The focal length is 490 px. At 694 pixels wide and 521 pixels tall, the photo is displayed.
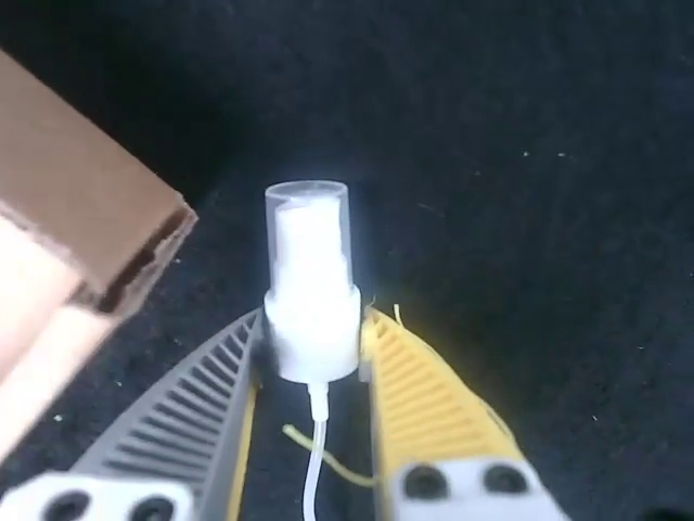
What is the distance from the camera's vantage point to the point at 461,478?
0.080 meters

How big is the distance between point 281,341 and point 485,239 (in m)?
0.061

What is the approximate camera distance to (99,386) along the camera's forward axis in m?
0.149

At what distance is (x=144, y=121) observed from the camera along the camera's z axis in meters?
0.124

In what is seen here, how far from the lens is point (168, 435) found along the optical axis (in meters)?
0.089

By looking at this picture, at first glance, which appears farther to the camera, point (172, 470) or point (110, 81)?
point (110, 81)

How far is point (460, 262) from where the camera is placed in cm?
13.7

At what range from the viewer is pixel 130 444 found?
8.5 centimetres

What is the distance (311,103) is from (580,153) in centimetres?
7.0

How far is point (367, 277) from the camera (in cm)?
13.8

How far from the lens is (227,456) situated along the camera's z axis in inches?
3.61

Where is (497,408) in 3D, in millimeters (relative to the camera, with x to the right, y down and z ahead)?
(49, 48, 152)

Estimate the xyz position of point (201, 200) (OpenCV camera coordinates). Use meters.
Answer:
(-0.036, -0.014, 0.131)

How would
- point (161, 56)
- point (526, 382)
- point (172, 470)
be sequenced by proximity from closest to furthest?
point (172, 470) → point (161, 56) → point (526, 382)

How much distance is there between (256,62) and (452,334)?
91 mm

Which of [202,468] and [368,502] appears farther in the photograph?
[368,502]

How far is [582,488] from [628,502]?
16 mm

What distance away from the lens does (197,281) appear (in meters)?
0.139

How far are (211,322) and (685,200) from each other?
0.133m

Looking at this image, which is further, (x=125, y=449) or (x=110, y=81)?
(x=110, y=81)

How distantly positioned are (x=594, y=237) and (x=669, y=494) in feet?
0.313

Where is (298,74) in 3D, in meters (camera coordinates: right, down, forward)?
(-0.009, -0.044, 0.120)

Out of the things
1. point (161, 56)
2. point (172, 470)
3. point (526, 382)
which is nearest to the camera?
point (172, 470)
